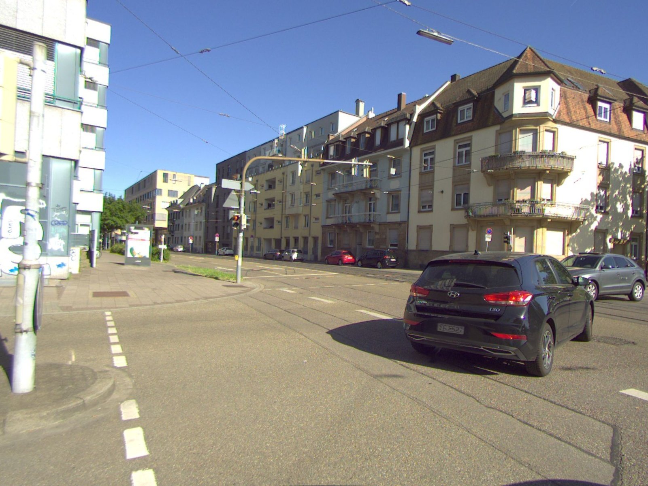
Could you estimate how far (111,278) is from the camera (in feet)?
48.3

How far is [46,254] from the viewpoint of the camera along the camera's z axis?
13462 mm

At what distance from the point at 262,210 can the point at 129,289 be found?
167 ft

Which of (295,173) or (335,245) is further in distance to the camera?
(295,173)

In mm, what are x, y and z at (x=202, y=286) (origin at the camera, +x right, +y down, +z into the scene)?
(-4327, 1476, 14235)

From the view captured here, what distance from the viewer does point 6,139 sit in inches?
140

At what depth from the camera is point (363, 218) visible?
42.4m

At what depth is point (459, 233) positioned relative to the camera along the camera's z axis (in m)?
32.8

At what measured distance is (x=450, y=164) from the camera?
1318 inches

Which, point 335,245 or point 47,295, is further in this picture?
point 335,245

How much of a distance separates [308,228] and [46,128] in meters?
38.7

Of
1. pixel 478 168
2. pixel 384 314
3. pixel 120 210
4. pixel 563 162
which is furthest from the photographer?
pixel 120 210

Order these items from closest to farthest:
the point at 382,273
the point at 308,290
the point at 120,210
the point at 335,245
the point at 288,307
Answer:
the point at 288,307, the point at 308,290, the point at 382,273, the point at 335,245, the point at 120,210

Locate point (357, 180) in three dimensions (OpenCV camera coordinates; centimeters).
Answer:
(366, -658, 4346)

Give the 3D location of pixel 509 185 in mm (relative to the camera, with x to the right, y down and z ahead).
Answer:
(13636, -4045, 29265)

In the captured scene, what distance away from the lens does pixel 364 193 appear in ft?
139

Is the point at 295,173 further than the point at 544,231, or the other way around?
the point at 295,173

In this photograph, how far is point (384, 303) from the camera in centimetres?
1046

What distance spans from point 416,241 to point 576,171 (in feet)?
44.0

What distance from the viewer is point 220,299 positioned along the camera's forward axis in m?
11.0

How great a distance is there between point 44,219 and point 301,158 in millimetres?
10419

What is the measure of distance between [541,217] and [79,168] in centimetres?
3864

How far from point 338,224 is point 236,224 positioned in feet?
96.4
